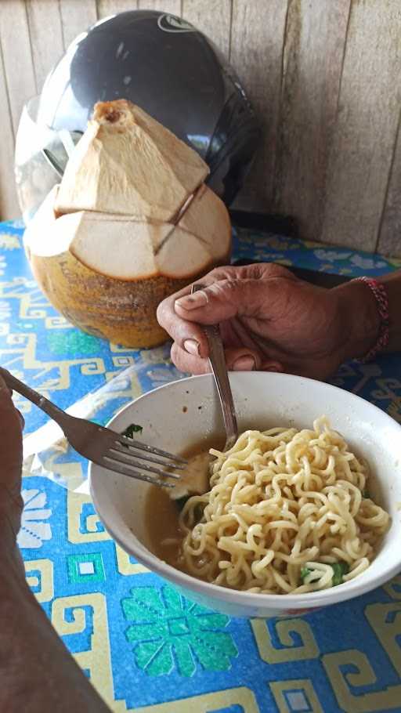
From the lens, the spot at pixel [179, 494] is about 55.5 centimeters away.
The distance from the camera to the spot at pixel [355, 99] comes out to 86.3 centimeters.
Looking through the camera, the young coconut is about 68.5 centimeters away.
